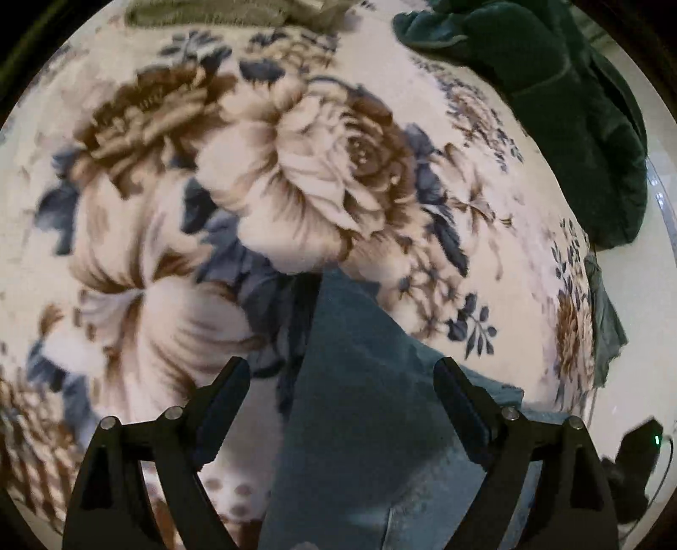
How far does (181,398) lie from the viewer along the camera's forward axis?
0.124m

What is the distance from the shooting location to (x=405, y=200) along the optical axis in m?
0.209

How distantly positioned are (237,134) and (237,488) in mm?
248

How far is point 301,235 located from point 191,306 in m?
0.085

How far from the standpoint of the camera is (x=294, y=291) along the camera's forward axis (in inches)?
6.46

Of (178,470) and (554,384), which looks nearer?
(178,470)

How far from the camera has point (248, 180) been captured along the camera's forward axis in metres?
0.159

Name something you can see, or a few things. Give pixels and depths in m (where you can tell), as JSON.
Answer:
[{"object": "floral blanket", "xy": [296, 169], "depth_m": 0.171}, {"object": "dark green garment", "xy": [571, 106]}]

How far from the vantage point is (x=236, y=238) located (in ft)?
0.505

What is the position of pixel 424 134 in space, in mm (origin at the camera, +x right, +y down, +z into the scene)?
(85, -153, 222)

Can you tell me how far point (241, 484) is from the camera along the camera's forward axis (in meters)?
0.128

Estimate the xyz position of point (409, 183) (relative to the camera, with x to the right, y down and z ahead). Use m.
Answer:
(0.061, -0.090, 0.214)

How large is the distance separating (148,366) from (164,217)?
3.70 inches

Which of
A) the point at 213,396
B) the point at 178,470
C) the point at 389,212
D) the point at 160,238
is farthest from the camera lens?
the point at 389,212

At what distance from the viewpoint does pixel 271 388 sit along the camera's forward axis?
5.84 inches

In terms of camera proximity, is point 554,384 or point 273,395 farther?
point 554,384

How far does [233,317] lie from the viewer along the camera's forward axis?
0.146 meters

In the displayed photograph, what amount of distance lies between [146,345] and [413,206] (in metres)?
0.225
